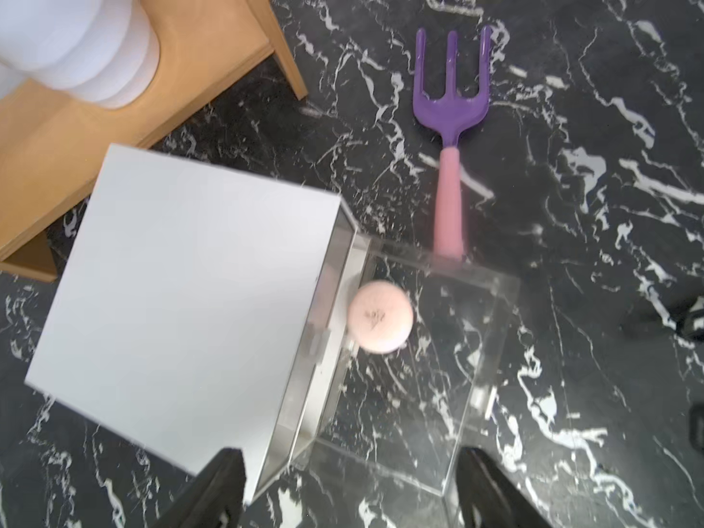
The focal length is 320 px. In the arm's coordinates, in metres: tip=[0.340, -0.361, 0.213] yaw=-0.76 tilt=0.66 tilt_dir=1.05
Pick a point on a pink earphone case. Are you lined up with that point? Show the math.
Pink earphone case: at (379, 316)
Going straight down, the gripper lands at: (393, 381)
Offset right in the image ~ -0.004 m
Offset up in the image ~ 0.051 m
Image right, in the arm's axes = (cos(yaw), sin(yaw)) = (cos(-0.76), sin(-0.76)) = (0.725, -0.689)
Image up, in the arm's axes = (-sin(yaw), cos(yaw)) = (0.689, 0.725)
Move = offset right * image right + offset up * image up = -0.004 * (0.725, -0.689) + 0.051 * (0.689, 0.725) = (0.032, 0.040) m
Target = tip + move = (0.340, -0.361) + (0.032, 0.040) = (0.372, -0.321) m
Length of the move = sqrt(0.032**2 + 0.040**2) = 0.051 m
Lined up (within 0.02 m)? 0.051 >= 0.02, so no
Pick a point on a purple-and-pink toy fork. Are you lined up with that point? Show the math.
Purple-and-pink toy fork: at (447, 124)
Going straight down, the gripper lands at: (393, 381)
Offset right in the image ~ 0.057 m
Offset up in the image ~ 0.224 m
Image right, in the arm's axes = (cos(yaw), sin(yaw)) = (cos(-0.76), sin(-0.76)) = (0.725, -0.689)
Image up, in the arm's axes = (-sin(yaw), cos(yaw)) = (0.689, 0.725)
Move = offset right * image right + offset up * image up = 0.057 * (0.725, -0.689) + 0.224 * (0.689, 0.725) = (0.196, 0.123) m
Target = tip + move = (0.340, -0.361) + (0.196, 0.123) = (0.536, -0.238) m
Length of the move = sqrt(0.196**2 + 0.123**2) = 0.231 m
Lined up (within 0.02 m)? 0.231 >= 0.02, so no
